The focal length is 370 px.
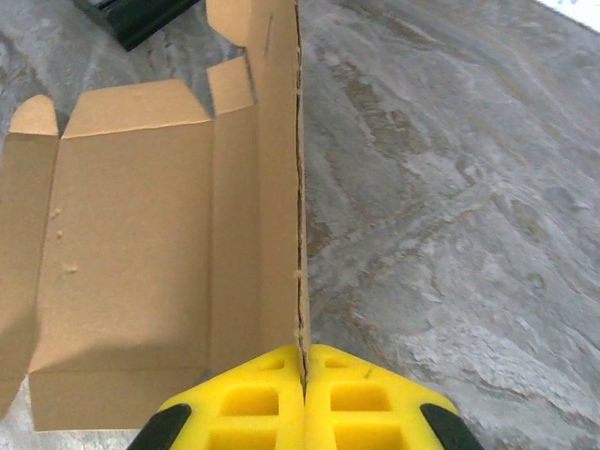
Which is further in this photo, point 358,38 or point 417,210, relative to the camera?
point 358,38

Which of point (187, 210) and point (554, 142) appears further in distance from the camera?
point (554, 142)

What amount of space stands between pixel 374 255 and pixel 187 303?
0.149m

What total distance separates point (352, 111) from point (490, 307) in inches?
7.99

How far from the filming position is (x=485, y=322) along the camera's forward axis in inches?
10.92

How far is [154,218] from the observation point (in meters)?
0.288

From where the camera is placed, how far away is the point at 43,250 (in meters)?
0.281

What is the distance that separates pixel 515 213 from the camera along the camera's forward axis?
0.305 m

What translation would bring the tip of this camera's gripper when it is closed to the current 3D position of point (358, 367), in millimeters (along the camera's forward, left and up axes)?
(-16, -11, 5)

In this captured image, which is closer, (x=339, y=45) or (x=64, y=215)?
(x=64, y=215)

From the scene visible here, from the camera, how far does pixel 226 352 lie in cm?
25.8

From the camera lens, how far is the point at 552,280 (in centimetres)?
28.7

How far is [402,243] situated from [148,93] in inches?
10.12

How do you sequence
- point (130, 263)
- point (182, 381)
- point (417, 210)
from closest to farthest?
point (182, 381) → point (130, 263) → point (417, 210)

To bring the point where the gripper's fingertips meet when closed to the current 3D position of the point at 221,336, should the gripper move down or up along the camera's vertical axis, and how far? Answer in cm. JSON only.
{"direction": "down", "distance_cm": 4.4}

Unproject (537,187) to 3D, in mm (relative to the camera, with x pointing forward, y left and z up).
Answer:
(313, -204, 32)

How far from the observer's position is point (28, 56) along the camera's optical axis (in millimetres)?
354

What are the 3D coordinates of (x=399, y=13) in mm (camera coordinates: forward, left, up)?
(374, -101, 218)

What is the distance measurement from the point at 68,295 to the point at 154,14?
27.2 cm

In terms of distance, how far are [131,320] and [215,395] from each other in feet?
0.738

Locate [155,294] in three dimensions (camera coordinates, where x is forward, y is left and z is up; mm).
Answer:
(271, 108, -51)

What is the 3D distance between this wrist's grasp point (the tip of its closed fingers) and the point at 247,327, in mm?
177

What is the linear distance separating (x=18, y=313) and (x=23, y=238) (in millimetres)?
58

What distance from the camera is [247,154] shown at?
302 millimetres

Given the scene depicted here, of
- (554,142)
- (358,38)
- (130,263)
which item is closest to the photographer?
(130,263)

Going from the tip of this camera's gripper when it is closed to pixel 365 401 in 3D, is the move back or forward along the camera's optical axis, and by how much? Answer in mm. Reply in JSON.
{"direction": "back", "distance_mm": 21}

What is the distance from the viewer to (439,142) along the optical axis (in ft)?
1.072
